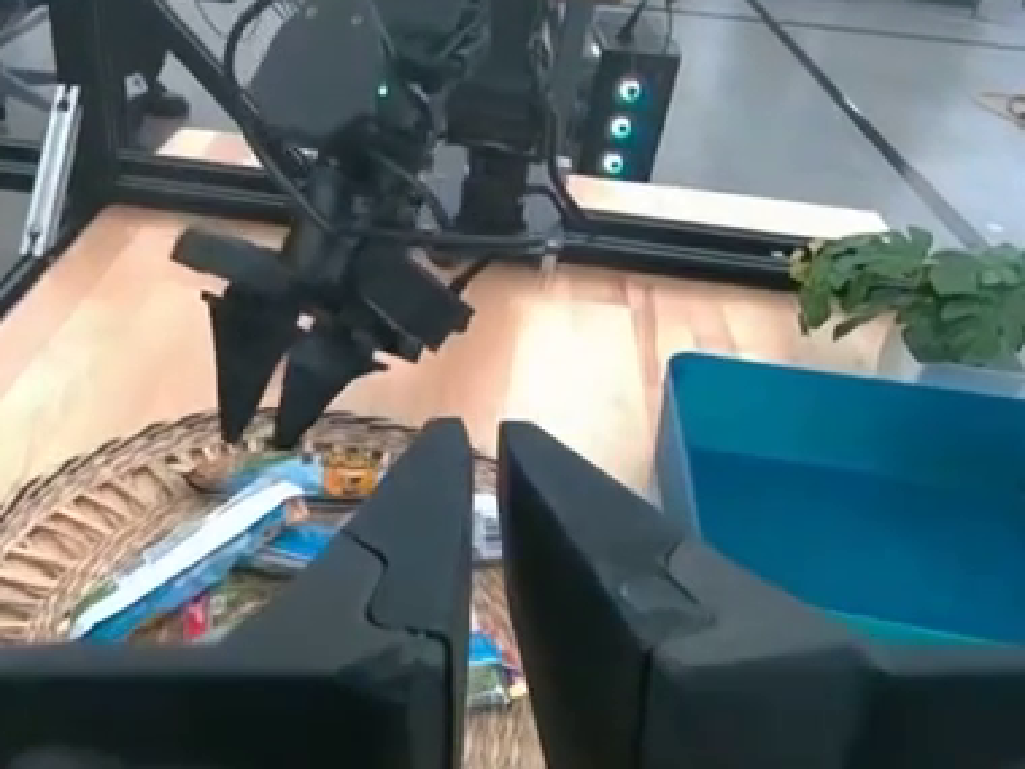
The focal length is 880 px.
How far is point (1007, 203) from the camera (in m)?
3.442
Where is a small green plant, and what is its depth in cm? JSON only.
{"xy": [977, 303], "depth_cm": 53.7}
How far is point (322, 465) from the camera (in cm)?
51.6
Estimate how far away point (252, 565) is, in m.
0.419
